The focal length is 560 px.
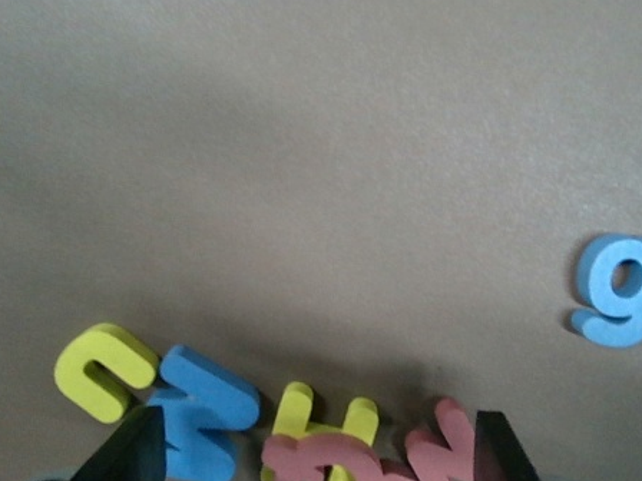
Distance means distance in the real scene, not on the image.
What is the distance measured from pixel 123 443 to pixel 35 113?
9.2cm

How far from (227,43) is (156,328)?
0.276 feet

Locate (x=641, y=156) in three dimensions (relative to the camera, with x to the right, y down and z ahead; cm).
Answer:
(9.5, -2.5, 15.7)

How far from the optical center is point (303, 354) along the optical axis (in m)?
0.17

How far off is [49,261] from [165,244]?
0.03 m

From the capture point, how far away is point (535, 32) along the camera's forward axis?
15.2 centimetres

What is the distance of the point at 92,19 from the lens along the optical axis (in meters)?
0.15

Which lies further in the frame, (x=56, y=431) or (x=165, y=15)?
(x=56, y=431)

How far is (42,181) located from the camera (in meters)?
0.16

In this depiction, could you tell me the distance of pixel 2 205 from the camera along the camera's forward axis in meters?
0.16

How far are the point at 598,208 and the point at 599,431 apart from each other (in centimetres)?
7.2

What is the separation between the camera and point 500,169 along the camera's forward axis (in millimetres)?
158

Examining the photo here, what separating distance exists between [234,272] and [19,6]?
0.09m

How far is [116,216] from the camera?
6.36 inches

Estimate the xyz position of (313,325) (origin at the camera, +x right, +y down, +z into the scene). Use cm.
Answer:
(-0.2, 2.5, 16.6)

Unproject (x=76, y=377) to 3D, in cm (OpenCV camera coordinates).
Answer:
(-6.9, 3.9, 16.2)

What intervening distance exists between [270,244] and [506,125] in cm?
7.6

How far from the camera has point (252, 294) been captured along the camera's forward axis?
0.17 meters

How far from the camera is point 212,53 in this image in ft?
0.50
